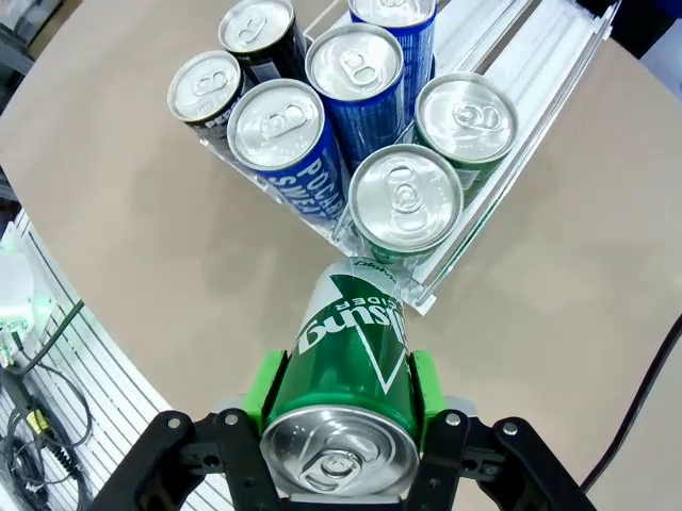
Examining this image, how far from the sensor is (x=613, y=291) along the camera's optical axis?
0.912 ft

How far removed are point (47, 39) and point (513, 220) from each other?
6.141ft

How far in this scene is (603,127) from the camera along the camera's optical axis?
0.289m

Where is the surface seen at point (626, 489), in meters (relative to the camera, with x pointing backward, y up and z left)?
(-0.255, -0.224, -0.285)

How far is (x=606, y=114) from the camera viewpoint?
289 millimetres

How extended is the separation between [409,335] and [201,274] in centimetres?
19.2

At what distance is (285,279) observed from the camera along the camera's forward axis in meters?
0.323

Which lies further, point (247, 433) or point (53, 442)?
point (53, 442)

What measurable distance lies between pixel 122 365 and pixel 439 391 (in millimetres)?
524

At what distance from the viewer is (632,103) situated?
285 mm

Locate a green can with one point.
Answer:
(346, 357)

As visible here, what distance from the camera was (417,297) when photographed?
0.293m

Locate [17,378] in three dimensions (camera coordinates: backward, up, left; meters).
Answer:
(-0.482, -0.202, 0.574)

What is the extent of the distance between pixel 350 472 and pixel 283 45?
23.3 centimetres

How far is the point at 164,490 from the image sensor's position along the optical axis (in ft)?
0.273

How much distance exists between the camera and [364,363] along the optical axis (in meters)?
0.111

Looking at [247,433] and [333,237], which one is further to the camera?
[333,237]

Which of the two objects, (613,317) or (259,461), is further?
(613,317)
